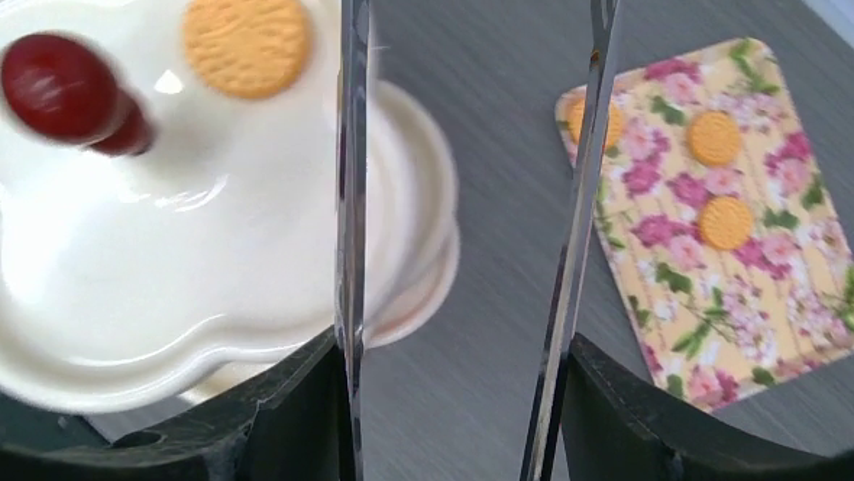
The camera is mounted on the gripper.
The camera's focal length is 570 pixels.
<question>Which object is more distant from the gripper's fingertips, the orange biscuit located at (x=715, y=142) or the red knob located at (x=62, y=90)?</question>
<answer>The orange biscuit.</answer>
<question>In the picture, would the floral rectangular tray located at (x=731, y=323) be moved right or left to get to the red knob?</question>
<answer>Left.</answer>
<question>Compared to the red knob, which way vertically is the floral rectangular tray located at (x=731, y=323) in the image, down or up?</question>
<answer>Down.</answer>
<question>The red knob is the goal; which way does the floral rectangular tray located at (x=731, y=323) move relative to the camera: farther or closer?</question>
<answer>Closer.</answer>
